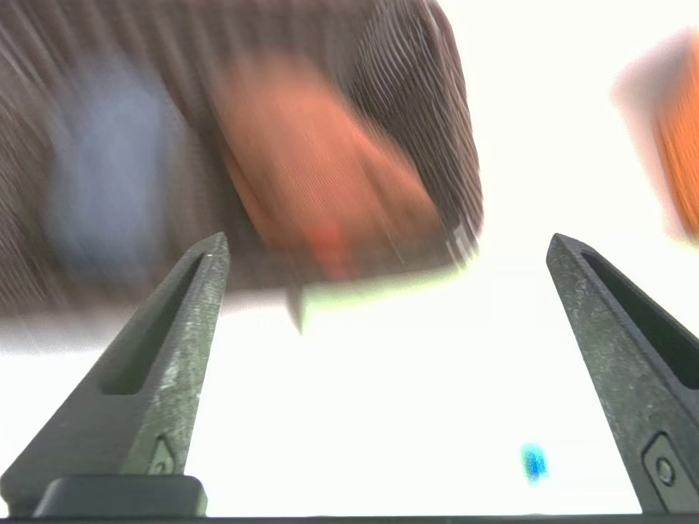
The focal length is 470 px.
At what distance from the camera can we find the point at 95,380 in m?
0.075

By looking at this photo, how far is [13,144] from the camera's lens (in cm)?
29.6

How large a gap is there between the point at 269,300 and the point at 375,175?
0.120m

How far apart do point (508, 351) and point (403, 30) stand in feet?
0.750

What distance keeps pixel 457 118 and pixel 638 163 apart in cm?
22.1

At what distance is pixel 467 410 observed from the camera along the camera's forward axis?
1.041ft

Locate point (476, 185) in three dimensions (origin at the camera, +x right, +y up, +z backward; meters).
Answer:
(0.070, 0.042, -0.257)

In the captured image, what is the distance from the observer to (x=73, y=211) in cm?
29.9

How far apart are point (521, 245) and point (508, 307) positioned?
0.163ft

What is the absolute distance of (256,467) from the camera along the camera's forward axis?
0.943 feet

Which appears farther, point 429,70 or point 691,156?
point 691,156

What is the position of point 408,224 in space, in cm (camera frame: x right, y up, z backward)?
(3.1, 2.0, -24.8)

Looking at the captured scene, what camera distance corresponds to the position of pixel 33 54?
0.303m

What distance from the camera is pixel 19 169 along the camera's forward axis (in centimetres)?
29.6

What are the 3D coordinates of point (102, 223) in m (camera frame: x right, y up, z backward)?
(-0.159, 0.025, -0.300)

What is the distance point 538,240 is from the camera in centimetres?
35.8

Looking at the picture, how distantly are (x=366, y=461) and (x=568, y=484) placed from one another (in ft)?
0.460

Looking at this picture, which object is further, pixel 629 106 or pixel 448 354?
pixel 629 106

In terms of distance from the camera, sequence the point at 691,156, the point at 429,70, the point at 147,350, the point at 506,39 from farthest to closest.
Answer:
the point at 506,39 → the point at 691,156 → the point at 429,70 → the point at 147,350

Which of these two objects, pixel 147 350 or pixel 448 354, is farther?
pixel 448 354

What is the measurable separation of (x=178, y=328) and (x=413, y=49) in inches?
10.32

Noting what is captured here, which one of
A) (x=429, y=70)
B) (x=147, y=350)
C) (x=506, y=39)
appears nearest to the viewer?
(x=147, y=350)

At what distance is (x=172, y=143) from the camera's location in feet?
1.045
